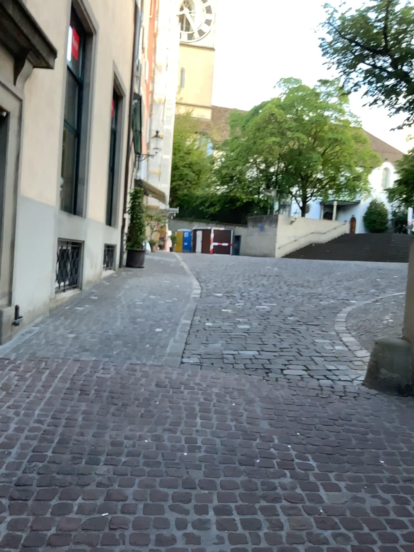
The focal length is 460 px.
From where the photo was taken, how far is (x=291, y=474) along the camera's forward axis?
2.63m

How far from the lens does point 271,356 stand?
487cm

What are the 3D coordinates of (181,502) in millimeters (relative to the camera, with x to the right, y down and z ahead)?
(-125, 1158, 2297)

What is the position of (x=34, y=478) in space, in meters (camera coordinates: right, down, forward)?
(-0.91, 1.10, 2.43)

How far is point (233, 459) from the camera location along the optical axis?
2.77 metres

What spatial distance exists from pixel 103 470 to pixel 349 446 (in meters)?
1.57

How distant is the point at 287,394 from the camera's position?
3920mm

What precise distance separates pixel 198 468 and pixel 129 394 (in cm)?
119

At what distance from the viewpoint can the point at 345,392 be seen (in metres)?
4.02

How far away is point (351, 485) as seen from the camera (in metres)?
2.55

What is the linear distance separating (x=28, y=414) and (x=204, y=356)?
81.2 inches

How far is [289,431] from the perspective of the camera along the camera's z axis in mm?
3197

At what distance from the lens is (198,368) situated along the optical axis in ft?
14.8

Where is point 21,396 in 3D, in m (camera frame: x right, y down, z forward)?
(-1.39, 0.96, 3.48)

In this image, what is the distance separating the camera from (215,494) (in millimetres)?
2389

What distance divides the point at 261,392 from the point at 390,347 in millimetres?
1201
